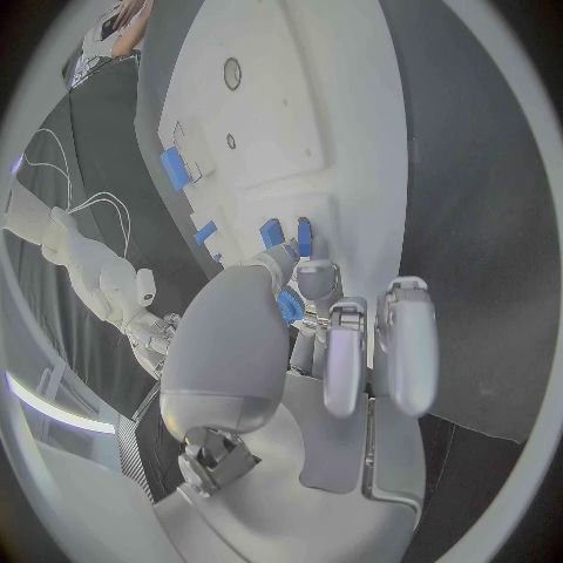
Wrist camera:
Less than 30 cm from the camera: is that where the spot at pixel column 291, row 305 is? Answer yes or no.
Yes.
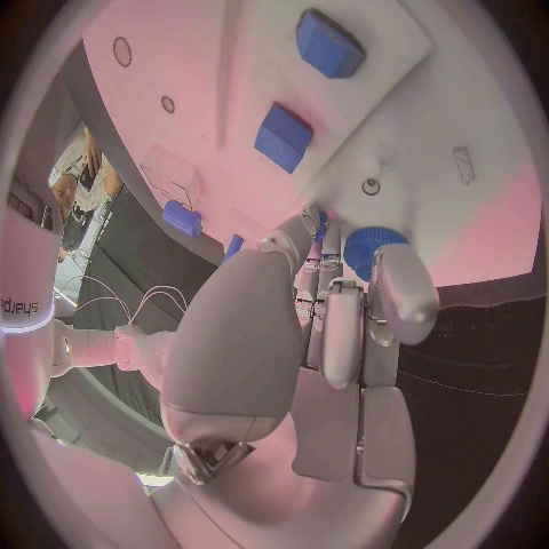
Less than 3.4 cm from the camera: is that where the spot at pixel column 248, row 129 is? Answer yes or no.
No.
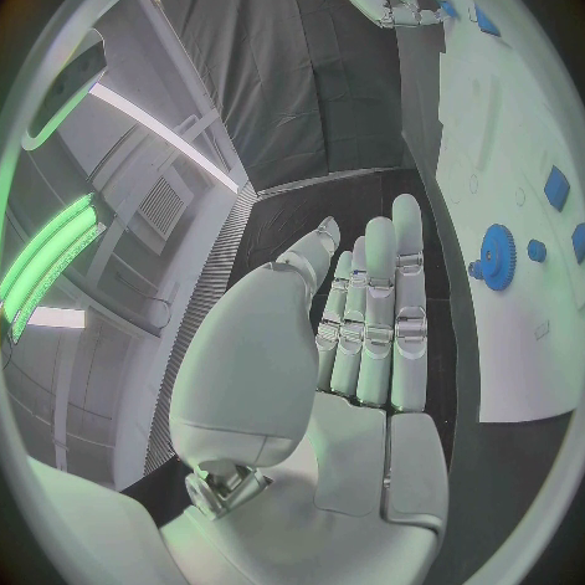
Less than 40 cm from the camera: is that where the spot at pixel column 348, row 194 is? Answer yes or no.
No.
